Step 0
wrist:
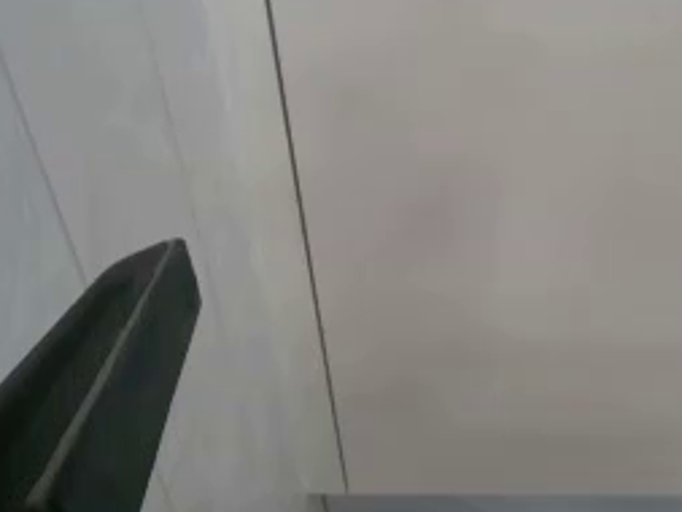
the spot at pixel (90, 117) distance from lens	321 millimetres
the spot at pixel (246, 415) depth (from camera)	553 millimetres
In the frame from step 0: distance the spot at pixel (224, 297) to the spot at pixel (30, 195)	231 millimetres
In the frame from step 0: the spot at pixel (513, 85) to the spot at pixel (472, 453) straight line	339 millimetres
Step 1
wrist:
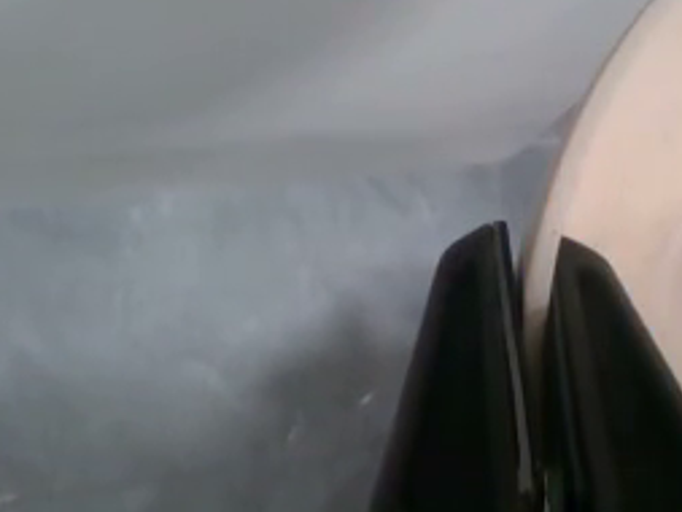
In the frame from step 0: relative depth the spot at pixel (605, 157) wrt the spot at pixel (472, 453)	-192 millimetres
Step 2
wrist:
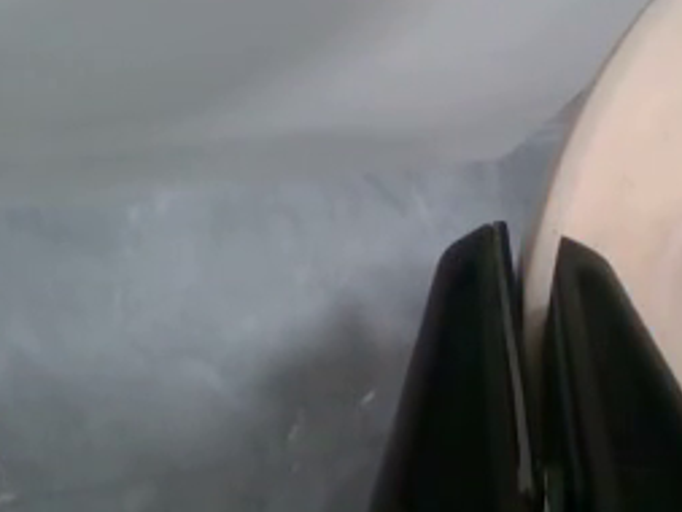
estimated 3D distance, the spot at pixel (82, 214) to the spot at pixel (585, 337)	696 millimetres
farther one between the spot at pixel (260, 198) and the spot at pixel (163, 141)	the spot at pixel (260, 198)
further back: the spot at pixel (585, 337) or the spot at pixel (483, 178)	the spot at pixel (483, 178)
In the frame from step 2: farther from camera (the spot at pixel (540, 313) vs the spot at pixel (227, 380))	the spot at pixel (227, 380)
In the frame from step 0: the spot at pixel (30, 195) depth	280 millimetres
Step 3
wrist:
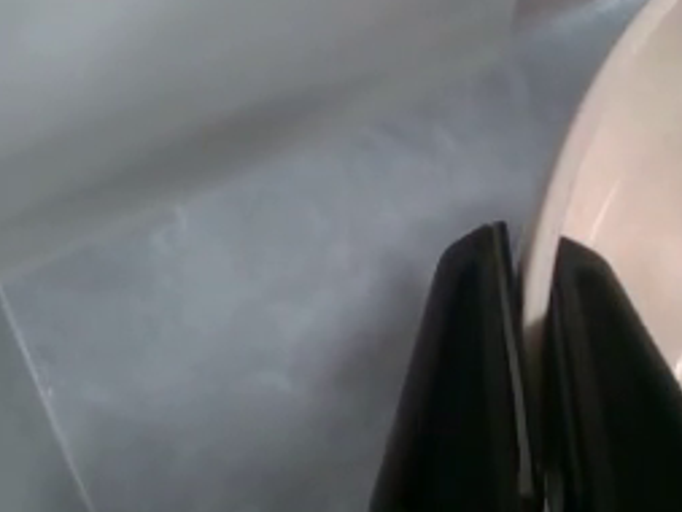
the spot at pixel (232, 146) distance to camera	540 millimetres
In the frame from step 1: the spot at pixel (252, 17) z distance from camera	348 millimetres
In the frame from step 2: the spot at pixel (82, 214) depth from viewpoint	747 millimetres
